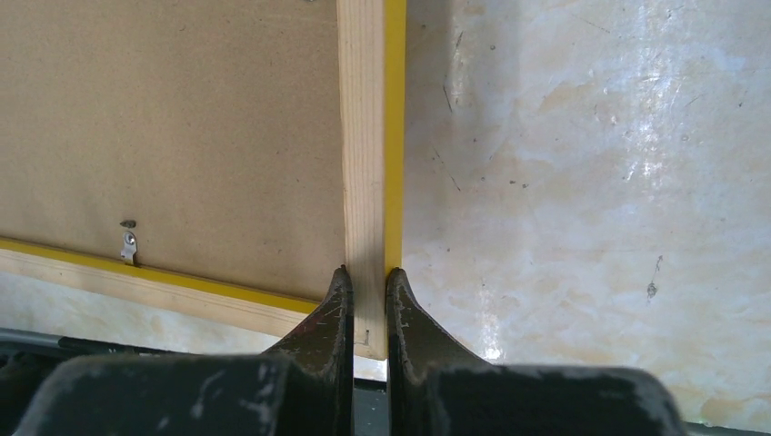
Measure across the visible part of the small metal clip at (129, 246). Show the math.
Actual size ~ 1.6 cm
Opposite edges: (127, 263), (131, 233)
Size in pixels = sqrt((131 - 127)**2 + (263 - 233)**2) = 30 px
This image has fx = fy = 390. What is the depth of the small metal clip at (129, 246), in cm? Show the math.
Depth = focal length * actual size / size in pixels = 390 * 1.6 / 30 = 20.8 cm
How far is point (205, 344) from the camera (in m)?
0.320
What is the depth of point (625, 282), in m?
0.179
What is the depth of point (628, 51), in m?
0.137
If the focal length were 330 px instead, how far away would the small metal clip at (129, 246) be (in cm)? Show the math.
Depth = focal length * actual size / size in pixels = 330 * 1.6 / 30 = 17.6 cm
